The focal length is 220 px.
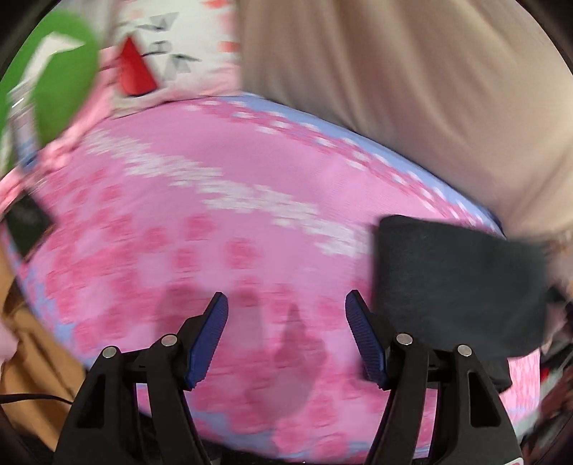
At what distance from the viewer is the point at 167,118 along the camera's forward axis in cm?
35.5

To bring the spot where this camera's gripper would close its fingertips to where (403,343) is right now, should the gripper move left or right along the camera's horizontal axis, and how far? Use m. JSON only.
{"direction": "right", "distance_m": 0.043}

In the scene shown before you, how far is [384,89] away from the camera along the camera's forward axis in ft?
1.268

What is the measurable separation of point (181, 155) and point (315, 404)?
0.356m

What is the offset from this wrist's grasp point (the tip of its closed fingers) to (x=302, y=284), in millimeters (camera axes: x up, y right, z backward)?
(-9, 15, -90)

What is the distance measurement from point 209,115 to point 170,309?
1.336ft

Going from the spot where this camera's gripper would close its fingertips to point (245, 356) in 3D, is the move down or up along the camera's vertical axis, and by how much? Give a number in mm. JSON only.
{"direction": "down", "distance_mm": 60}

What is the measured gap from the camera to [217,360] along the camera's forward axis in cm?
15.2

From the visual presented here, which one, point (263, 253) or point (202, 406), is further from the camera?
point (263, 253)

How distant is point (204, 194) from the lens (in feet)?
0.843

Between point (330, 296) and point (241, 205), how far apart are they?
0.487 ft

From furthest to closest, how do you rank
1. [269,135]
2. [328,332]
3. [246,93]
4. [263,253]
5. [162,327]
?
[246,93] → [269,135] → [263,253] → [328,332] → [162,327]

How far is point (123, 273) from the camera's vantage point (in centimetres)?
16.6

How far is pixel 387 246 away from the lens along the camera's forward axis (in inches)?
10.79

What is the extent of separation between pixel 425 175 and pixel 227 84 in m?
0.601

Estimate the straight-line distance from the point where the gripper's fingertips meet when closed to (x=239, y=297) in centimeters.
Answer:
7.8

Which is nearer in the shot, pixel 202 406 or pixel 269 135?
pixel 202 406

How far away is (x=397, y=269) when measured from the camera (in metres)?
0.249

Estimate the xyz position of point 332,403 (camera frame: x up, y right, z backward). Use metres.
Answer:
(-0.141, 0.039, -0.150)

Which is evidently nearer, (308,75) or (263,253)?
(263,253)

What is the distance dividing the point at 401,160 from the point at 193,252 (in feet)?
1.863

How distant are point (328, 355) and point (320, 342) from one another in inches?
0.56

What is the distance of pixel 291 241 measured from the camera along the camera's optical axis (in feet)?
0.821

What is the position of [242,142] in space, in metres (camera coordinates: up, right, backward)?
(0.172, -0.078, -0.356)

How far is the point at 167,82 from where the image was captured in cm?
34.5

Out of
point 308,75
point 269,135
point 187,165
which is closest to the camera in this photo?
point 187,165

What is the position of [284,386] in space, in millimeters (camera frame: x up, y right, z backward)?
(-119, -3, -153)
